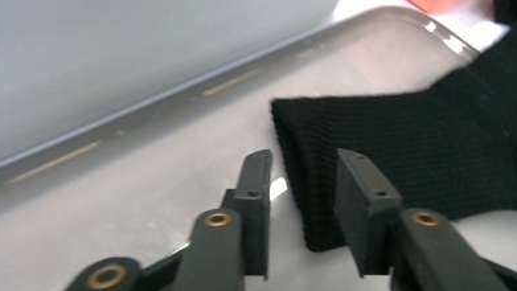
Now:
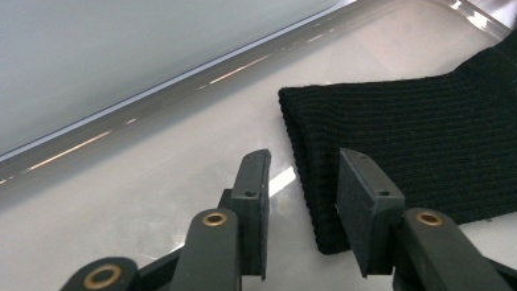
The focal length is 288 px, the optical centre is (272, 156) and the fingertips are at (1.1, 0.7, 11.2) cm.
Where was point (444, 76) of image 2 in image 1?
[420, 92]
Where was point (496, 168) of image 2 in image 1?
[464, 175]
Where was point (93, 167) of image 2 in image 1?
[91, 171]
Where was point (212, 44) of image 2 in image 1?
[207, 57]
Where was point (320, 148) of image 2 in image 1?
[313, 152]
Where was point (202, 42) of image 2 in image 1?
[198, 57]
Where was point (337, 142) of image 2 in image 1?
[326, 148]
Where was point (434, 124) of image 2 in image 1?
[410, 135]
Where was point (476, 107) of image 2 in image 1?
[448, 120]
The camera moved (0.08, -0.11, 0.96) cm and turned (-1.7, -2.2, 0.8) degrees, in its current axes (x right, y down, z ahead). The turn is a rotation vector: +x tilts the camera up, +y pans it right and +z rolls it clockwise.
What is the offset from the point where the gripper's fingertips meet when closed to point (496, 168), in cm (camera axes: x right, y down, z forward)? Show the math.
Same point in image 1: (464, 175)
Lens distortion: small
Corrected for the turn = (464, 175) rotated by (1.7, 2.2, -0.8) degrees = (480, 164)
Shift in x = 480 - 496 = -16 px
Pixels from centre = 480 - 272 = 208 px
Depth = (focal length * move right - pixels from centre * move ahead) / shift = (288 * 0.08 - 208 * 0.96) / (-16) = (23.04 - 199.68) / (-16) = -176.64 / (-16) = 11.0 cm
Right of the camera ≈ 8.7 cm
Down from the camera ≈ 0.5 cm
Offset = (right, down, depth) - fingertips = (8.7, 0.5, 11.0) - (1.1, 0.7, 11.2) = (7.6, -0.2, -0.2) cm
Between the fingers? no
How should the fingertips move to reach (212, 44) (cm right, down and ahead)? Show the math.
Same point in image 1: (207, 57)
Lens distortion: small
Corrected for the turn = (207, 57) rotated by (1.7, 2.2, -0.8) degrees = (216, 49)
Shift in y = 49 - 44 = 5 px, too small to triangulate
Estimated depth ≈ 13.8 cm
Right of the camera = (x - centre x) * depth / focal length = (212 - 272) * 13.8 / 288 = -2.9 cm
Down from the camera = (y - centre y) * depth / focal length = (44 - 156) * 13.8 / 288 = -5.4 cm
Offset = (right, down, depth) - fingertips = (-2.9, -5.4, 13.8) - (1.1, 0.7, 11.2) = (-4.0, -6.1, 2.6) cm
Between the fingers? no
